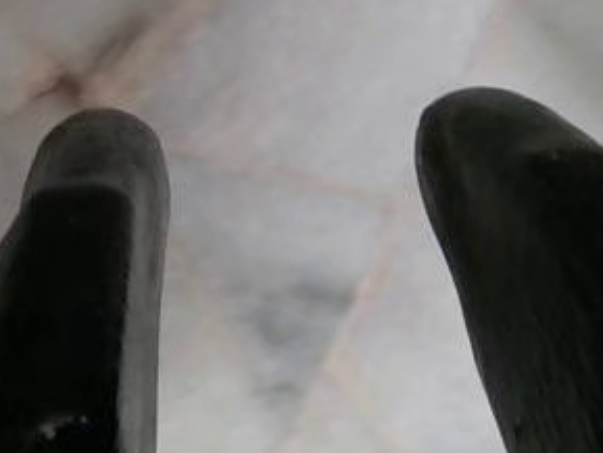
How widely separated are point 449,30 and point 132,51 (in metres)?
0.247

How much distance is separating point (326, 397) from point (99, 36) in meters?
0.327

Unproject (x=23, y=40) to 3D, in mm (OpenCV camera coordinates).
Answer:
(-211, -140, 610)

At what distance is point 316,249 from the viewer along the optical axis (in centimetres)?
65.7

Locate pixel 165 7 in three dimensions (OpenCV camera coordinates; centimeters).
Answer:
(-10.4, -16.7, 62.4)

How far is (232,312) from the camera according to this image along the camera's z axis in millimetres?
653

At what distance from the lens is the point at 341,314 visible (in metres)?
0.664

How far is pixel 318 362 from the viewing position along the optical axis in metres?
0.666

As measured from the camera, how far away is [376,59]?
65.1 centimetres

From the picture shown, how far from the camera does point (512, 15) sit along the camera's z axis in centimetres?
66.6

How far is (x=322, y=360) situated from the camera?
0.666 meters

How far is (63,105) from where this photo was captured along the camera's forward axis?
24.39 inches

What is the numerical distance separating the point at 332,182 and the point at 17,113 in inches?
9.71

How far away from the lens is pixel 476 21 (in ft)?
2.169

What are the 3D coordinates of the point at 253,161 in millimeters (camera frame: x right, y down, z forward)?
(-38, -49, 644)

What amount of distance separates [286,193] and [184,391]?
170 mm
